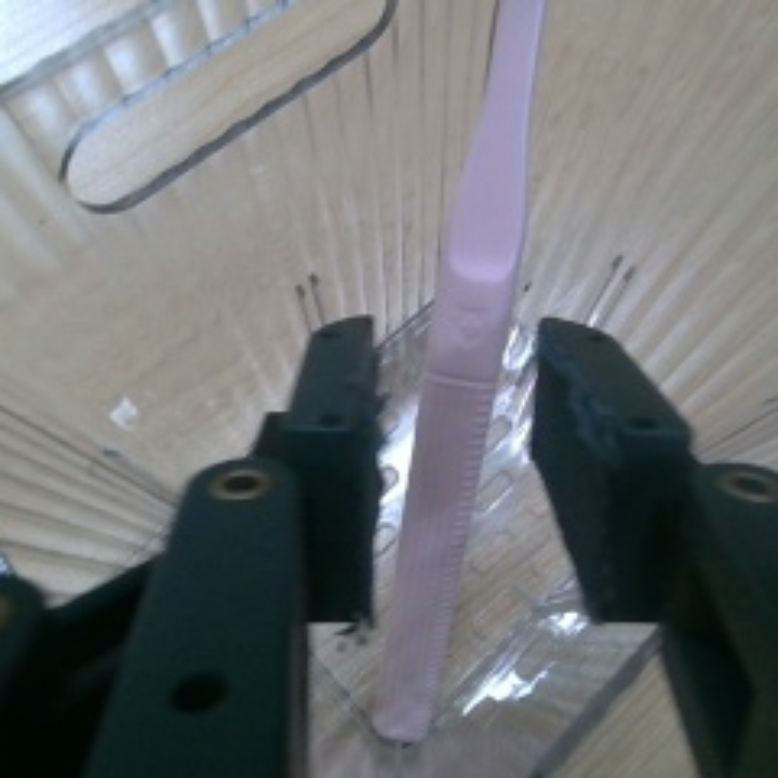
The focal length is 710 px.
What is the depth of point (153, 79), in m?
0.223
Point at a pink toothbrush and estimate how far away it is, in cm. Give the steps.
Position in the image: (478, 273)
Opposite edges: (424, 363), (498, 376)
Size in the image = sqrt((498 - 424)**2 + (376 - 363)**2) = 75 px
True size ~ 1.0 cm
Distance from the camera = focal length * true size / size in the image = 710 * 1.0 / 75 = 9.5 cm
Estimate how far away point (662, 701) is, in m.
0.158
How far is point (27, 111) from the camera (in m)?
0.217
